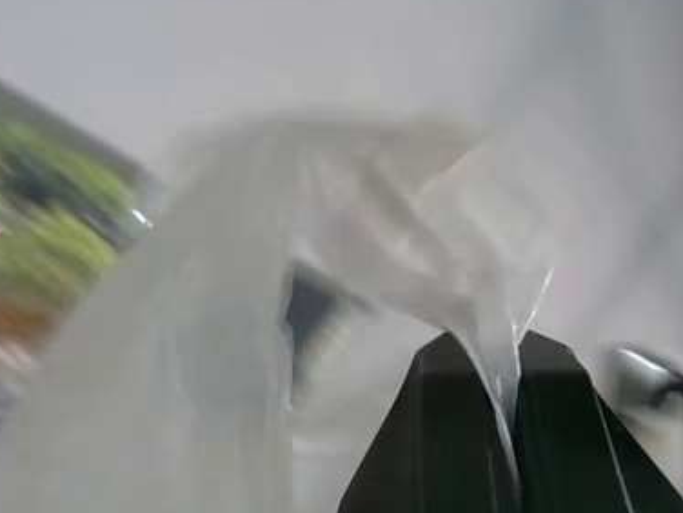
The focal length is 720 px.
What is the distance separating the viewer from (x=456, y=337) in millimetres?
78

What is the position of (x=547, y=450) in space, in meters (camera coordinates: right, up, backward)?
(0.020, -0.018, -0.065)

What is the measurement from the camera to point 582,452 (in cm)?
6.4

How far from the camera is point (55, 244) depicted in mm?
838

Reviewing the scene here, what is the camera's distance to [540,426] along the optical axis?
6.7cm

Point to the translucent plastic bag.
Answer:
(191,461)

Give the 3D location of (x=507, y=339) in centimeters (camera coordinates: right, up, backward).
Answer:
(1.8, -0.9, -7.6)

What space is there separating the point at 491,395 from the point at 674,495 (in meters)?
0.021

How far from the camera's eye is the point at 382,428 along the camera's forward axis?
0.233 feet

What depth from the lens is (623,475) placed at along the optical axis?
2.44 inches

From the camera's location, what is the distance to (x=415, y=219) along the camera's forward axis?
10.4cm

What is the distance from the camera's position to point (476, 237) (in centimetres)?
9.4

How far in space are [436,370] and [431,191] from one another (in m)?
0.036
